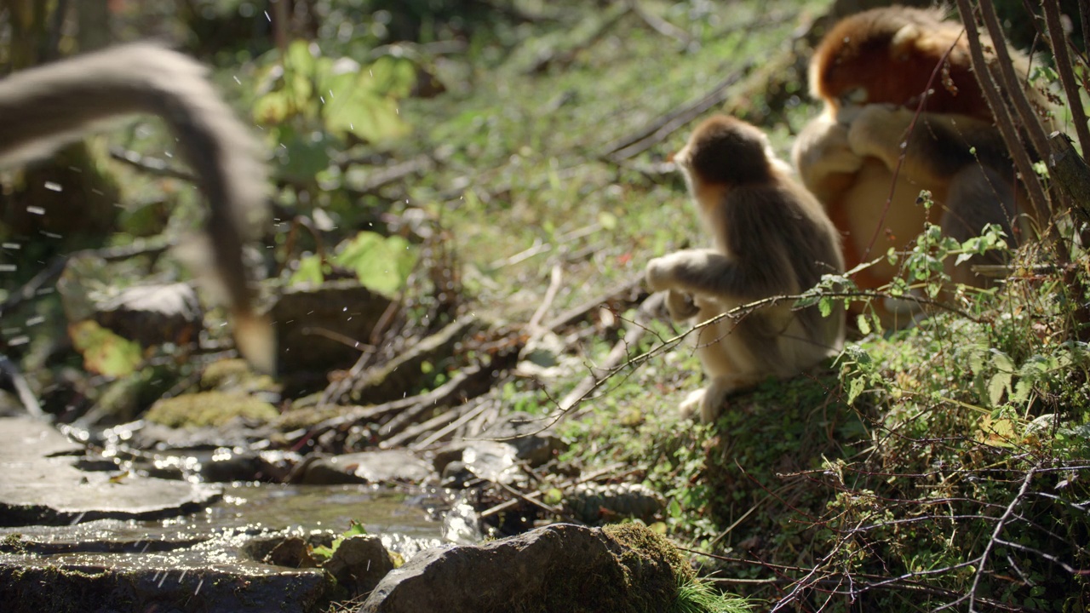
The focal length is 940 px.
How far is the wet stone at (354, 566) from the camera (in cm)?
323.0
